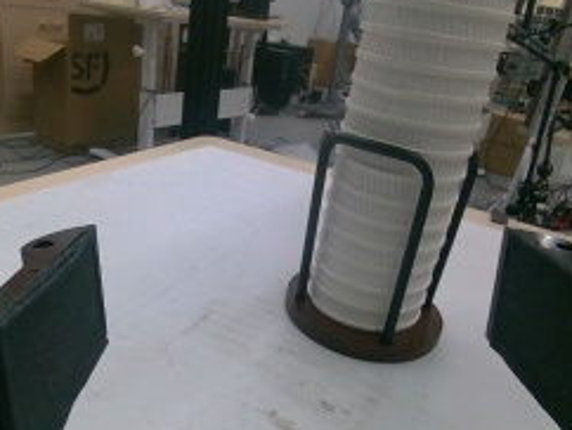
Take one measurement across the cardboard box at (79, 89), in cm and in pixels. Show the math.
True size ≈ 59.7 cm
Edges: (79, 15), (79, 145)
Size in the image = 145 − 15 = 130 px
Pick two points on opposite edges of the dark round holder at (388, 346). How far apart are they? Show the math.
True size ≈ 12.8 cm
Edges: (354, 358), (399, 147)
Size in the image = √((399 − 354)² + (358 − 147)²) = 216 px
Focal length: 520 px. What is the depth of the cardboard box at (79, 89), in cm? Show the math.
Distance = focal length × true size ÷ size in the image = 520 × 59.7 ÷ 130 = 238.8 cm
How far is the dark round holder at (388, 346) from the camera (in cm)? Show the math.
Distance = focal length × true size ÷ size in the image = 520 × 12.8 ÷ 216 = 30.8 cm
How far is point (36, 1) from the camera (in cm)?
259.9
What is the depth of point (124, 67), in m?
2.566
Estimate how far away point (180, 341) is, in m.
0.309
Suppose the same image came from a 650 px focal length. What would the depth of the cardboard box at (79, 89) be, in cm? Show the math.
Distance = focal length × true size ÷ size in the image = 650 × 59.7 ÷ 130 = 298.5 cm
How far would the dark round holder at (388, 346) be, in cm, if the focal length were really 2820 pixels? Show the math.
Distance = focal length × true size ÷ size in the image = 2820 × 12.8 ÷ 216 = 167.1 cm
